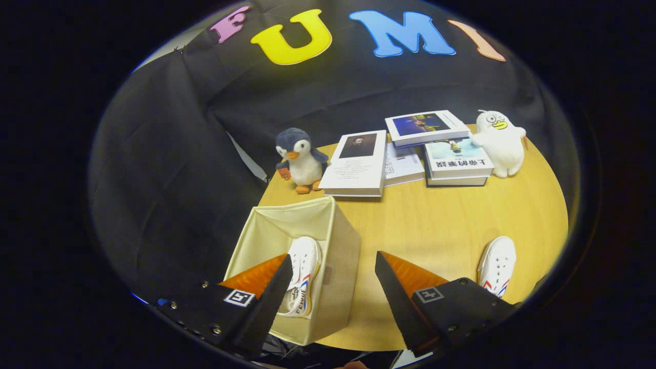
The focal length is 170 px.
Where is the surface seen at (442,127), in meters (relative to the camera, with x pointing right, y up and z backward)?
(0.317, 0.211, -0.377)

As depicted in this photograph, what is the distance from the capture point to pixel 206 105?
0.65 meters

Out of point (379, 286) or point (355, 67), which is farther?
point (355, 67)

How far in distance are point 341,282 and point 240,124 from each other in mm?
983

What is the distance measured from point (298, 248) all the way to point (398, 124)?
49.8 cm

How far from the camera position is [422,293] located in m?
0.07

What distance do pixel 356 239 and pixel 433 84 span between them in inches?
28.60

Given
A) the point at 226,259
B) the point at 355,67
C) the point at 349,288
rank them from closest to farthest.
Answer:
the point at 349,288 < the point at 355,67 < the point at 226,259

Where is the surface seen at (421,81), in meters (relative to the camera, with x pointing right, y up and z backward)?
(0.359, 0.509, -0.463)

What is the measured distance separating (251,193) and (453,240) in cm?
107.8

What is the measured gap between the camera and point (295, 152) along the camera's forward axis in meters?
0.44

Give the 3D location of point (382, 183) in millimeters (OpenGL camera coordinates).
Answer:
(121, 20, -397)

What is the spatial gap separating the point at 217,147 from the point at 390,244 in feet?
3.30

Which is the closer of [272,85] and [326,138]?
[272,85]

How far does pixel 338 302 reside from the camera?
0.681 ft

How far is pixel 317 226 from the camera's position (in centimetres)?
32.4

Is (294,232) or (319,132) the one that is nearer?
(294,232)

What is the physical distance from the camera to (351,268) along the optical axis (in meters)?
0.28

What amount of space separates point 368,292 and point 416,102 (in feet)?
2.55

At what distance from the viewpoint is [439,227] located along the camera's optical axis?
30.4 centimetres

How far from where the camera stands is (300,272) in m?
0.31

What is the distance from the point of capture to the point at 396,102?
58.1 cm

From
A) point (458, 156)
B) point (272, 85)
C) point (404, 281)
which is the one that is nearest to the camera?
point (404, 281)
